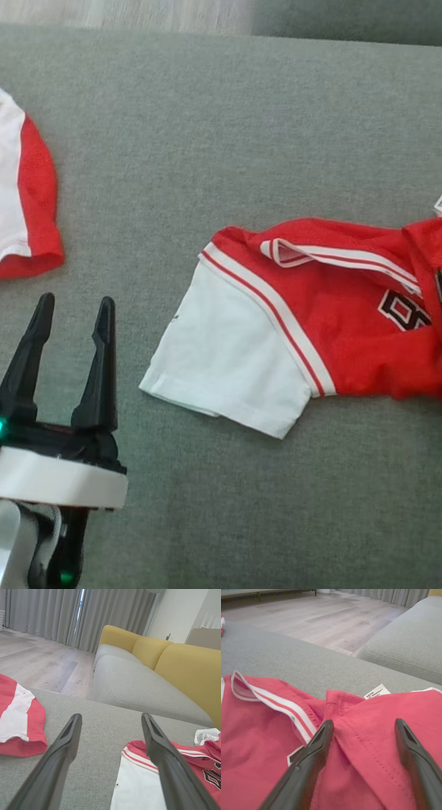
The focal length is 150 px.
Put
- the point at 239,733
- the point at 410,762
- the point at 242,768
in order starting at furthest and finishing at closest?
the point at 239,733
the point at 242,768
the point at 410,762

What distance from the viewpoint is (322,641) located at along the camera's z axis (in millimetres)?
1315

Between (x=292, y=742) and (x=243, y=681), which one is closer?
(x=292, y=742)

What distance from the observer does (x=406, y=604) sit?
9.207ft

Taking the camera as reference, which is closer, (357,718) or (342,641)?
(357,718)

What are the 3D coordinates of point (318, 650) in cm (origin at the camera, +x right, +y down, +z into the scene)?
(-2.6, -10.3, 34.0)

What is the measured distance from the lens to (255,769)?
134 millimetres

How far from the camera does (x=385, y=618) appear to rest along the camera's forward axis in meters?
2.022

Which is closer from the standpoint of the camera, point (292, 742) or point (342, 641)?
point (292, 742)

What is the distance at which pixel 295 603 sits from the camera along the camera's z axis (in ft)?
7.189

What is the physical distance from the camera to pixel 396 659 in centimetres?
42.4

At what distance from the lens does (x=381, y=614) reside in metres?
2.183

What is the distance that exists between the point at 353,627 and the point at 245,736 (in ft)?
5.711

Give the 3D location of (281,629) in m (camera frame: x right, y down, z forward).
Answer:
(-0.428, -0.608, 1.470)

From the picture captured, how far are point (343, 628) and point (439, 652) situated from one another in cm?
131.2

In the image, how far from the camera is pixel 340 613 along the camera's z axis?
6.609 feet

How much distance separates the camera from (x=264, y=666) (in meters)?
0.264

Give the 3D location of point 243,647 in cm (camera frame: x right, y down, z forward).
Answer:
(-16.0, -9.4, 32.0)

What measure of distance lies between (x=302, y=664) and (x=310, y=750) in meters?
0.212

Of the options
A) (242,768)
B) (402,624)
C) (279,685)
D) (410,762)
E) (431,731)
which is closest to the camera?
(410,762)

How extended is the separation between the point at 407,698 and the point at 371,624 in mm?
1901

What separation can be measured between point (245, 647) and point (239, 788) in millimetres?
272

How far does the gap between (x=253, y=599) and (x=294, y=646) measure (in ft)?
7.865
